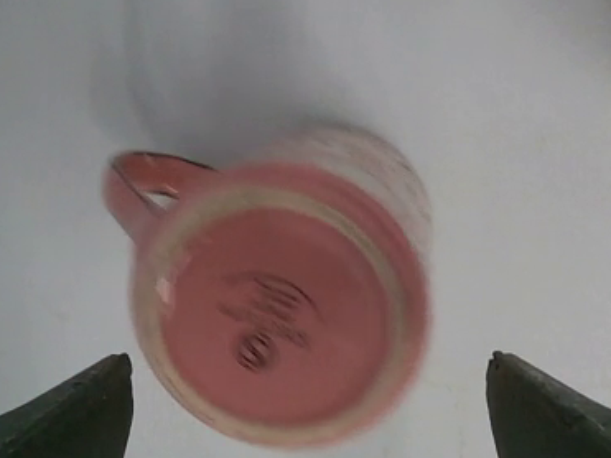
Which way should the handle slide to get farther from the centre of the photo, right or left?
Left.
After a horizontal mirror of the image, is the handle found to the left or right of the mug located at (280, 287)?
Right.
